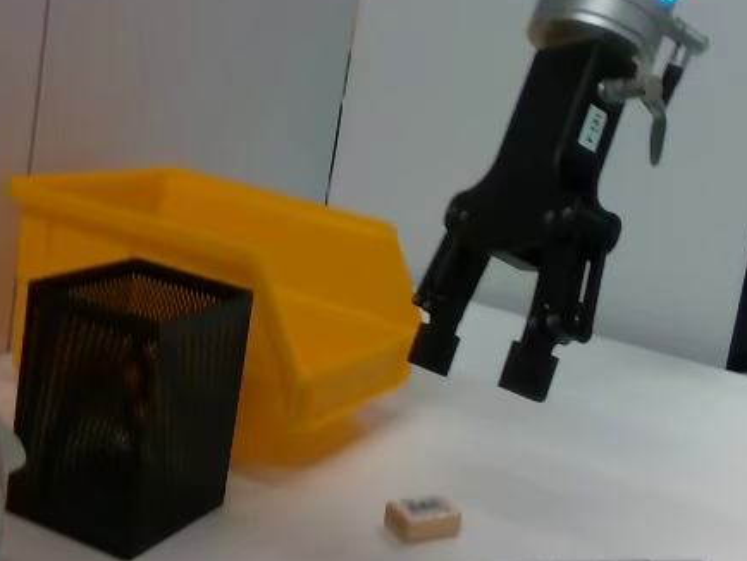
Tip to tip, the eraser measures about 3.9 cm.
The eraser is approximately 2.1 cm in width.
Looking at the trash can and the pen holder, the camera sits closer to the pen holder.
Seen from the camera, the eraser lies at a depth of 51.3 cm.
